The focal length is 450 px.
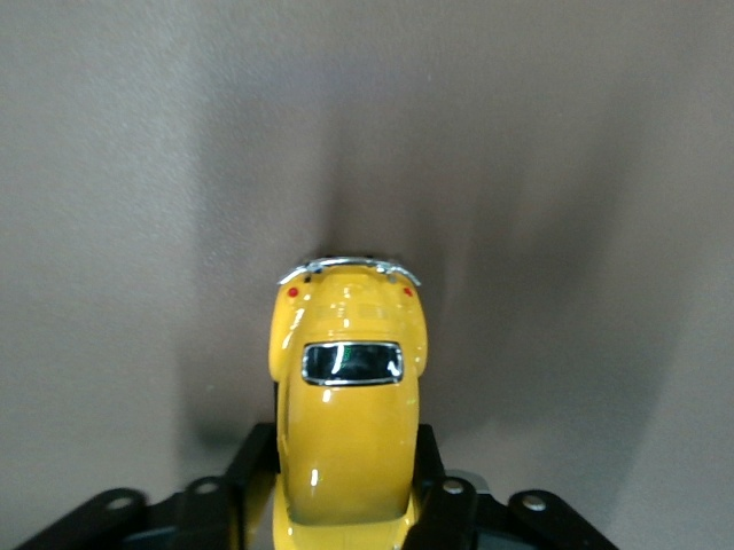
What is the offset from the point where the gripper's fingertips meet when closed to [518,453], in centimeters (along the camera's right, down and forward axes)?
(6.7, 0.4, 0.5)

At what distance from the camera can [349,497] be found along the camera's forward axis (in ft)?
0.395

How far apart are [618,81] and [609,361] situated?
9.6 cm

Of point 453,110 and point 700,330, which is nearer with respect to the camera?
point 453,110

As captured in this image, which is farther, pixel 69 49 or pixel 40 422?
pixel 40 422

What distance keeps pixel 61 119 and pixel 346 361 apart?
0.103 meters

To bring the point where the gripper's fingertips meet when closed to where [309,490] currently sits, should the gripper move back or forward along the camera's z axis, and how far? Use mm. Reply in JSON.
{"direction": "back", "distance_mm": 45}

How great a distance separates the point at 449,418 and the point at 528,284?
0.184ft

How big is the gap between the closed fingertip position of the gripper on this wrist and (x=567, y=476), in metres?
0.090

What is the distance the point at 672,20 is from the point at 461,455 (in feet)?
0.519

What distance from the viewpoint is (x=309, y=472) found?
0.390 ft

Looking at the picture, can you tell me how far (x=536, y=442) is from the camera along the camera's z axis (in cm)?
16.9

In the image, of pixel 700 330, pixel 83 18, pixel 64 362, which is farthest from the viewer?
pixel 700 330

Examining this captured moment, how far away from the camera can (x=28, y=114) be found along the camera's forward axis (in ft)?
0.393

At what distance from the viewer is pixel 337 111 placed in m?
0.129

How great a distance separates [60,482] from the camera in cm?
15.1

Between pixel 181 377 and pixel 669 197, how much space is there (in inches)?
6.79

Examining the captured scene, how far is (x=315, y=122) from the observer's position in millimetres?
129

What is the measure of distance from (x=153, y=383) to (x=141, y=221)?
2.10 inches

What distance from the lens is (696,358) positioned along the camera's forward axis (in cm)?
16.7

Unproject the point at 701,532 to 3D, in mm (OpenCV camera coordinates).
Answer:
(144, 110, 192)

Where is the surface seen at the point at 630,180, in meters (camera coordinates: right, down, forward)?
(0.085, -0.033, 0.144)

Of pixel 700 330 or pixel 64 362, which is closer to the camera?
pixel 64 362

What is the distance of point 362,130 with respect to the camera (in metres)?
0.131

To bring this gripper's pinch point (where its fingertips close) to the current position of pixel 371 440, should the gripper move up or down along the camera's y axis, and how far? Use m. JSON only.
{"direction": "up", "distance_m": 0.019}

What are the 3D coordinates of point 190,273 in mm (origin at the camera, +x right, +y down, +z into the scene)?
(-55, -2, 136)

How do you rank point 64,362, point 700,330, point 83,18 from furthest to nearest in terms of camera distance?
point 700,330, point 64,362, point 83,18
